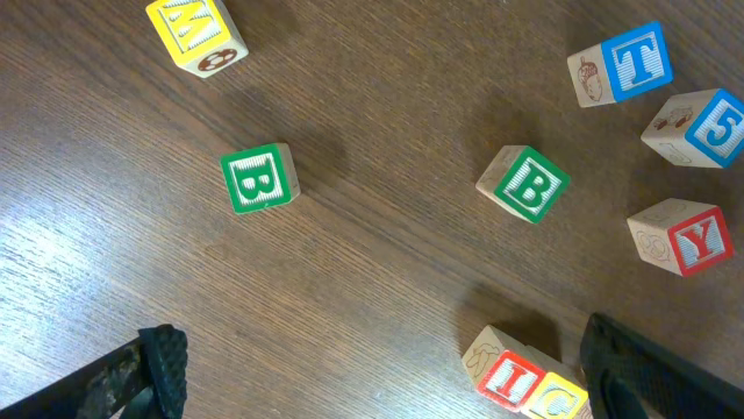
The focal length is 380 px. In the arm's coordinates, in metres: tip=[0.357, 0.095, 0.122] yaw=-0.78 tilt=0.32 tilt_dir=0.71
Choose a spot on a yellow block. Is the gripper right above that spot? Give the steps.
Yellow block: pixel (192, 29)
Where the gripper would land: (364, 236)
Offset right in the picture ≈ -0.081 m
Offset up in the picture ≈ 0.106 m
Picture right, in the arm's axes = (cos(yaw), sin(yaw)) = (cos(-0.78), sin(-0.78)) = (0.711, -0.703)
Picture up, in the arm's axes = (-sin(yaw), cos(yaw)) = (0.703, 0.711)
Move = offset right × picture right + offset up × picture up = -0.081 × (0.711, -0.703) + 0.106 × (0.703, 0.711) = (0.017, 0.132) m
Goal = tip + move = (0.357, 0.095) + (0.017, 0.132) = (0.374, 0.227) m
Distance to move = √(0.017² + 0.132²) = 0.133 m
Lined up (within 0.02 m)? 0.133 ≥ 0.02, so no
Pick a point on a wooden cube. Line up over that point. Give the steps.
Wooden cube: pixel (678, 231)
Where the gripper would land: (364, 236)
Offset right in the picture ≈ 0.166 m
Offset up in the picture ≈ 0.010 m
Picture right, in the arm's axes = (cos(yaw), sin(yaw)) = (cos(-0.78), sin(-0.78)) = (0.711, -0.703)
Picture up, in the arm's axes = (-sin(yaw), cos(yaw)) = (0.703, 0.711)
Move = offset right × picture right + offset up × picture up = 0.166 × (0.711, -0.703) + 0.010 × (0.703, 0.711) = (0.125, -0.110) m
Goal = tip + move = (0.357, 0.095) + (0.125, -0.110) = (0.482, -0.015) m
Distance to move = √(0.125² + (-0.110)²) = 0.167 m
Lined up to begin with (within 0.02 m)? 0.167 ≥ 0.02, so no
